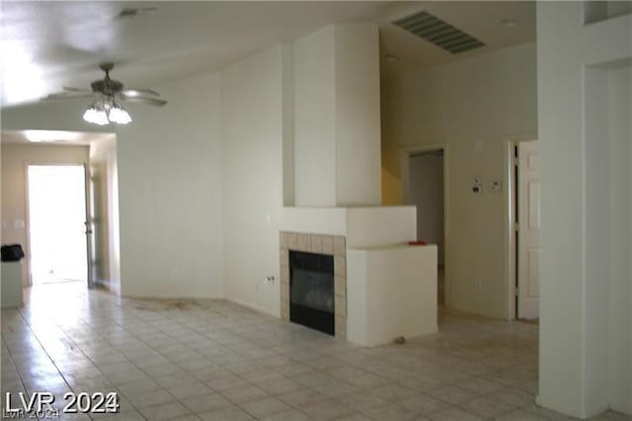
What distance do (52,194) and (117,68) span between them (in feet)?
17.6

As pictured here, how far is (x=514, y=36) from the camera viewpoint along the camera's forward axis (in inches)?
212

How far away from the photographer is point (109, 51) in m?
4.82

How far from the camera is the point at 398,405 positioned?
11.5 feet

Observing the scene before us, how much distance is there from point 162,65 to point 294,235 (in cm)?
238

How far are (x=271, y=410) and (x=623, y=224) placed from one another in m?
2.50

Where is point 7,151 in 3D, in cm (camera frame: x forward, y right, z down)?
(855, -491, -94)

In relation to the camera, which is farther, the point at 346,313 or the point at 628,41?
the point at 346,313

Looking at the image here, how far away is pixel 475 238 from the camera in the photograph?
618 centimetres

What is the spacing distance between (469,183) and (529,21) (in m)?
1.91

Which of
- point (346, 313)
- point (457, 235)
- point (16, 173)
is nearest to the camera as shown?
point (346, 313)

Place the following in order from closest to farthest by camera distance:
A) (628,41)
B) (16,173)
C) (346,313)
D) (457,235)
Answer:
(628,41) → (346,313) → (457,235) → (16,173)

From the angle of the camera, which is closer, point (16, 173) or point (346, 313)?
point (346, 313)

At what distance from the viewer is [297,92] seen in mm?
5934

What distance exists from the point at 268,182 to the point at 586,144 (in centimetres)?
376

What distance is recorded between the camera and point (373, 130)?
5.58 m

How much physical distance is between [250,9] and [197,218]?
143 inches

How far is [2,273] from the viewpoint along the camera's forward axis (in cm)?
696

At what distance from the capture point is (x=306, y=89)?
5.79 meters

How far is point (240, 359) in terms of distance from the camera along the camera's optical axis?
4566 mm

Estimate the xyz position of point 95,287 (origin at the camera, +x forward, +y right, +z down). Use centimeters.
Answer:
(845, -347, 120)

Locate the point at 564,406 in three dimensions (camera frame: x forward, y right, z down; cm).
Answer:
(330, 153, 120)
